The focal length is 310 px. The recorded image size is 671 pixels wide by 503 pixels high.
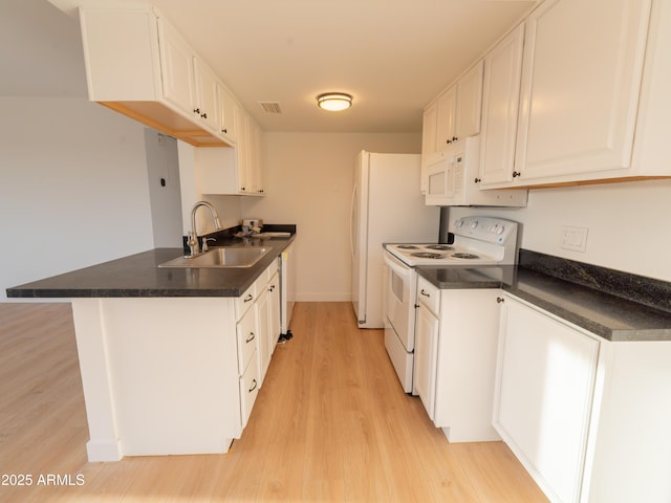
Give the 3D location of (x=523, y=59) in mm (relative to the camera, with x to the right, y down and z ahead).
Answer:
(929, -950, 1519)

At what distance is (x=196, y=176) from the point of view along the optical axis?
8.26ft

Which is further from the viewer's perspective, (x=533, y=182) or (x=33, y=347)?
(x=33, y=347)

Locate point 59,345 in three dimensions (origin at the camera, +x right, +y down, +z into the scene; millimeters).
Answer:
(-2460, 836, 2740)

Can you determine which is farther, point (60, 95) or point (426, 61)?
point (60, 95)

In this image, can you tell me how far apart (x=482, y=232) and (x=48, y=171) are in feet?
15.0

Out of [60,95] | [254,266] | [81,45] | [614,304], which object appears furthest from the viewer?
[60,95]

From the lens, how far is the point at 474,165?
1970mm

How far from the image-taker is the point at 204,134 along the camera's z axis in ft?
7.32

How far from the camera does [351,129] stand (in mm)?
3797

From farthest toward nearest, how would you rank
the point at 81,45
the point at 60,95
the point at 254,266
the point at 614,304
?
the point at 60,95 → the point at 81,45 → the point at 254,266 → the point at 614,304

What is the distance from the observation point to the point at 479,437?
1.70 m

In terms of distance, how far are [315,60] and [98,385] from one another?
7.19ft

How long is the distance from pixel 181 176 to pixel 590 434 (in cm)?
281

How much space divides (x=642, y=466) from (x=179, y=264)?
225 centimetres

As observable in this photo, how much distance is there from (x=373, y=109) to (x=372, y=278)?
5.47 ft

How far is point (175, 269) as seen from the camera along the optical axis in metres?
1.73

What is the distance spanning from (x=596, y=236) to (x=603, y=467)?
0.95 metres

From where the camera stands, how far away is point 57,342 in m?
2.79

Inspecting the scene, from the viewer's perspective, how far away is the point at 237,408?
61.7 inches

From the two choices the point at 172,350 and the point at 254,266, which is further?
the point at 254,266

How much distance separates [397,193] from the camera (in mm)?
3045

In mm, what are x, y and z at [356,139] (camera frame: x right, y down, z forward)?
(279, -1449, 3992)
